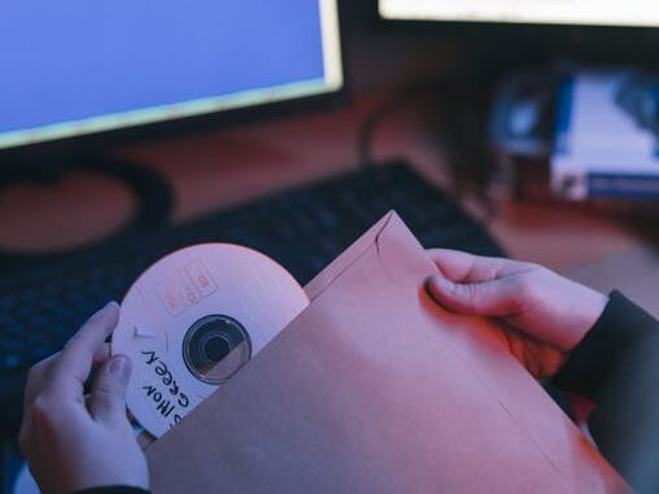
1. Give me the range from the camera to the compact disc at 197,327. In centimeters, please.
86.4 cm
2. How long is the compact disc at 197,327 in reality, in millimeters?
113 mm
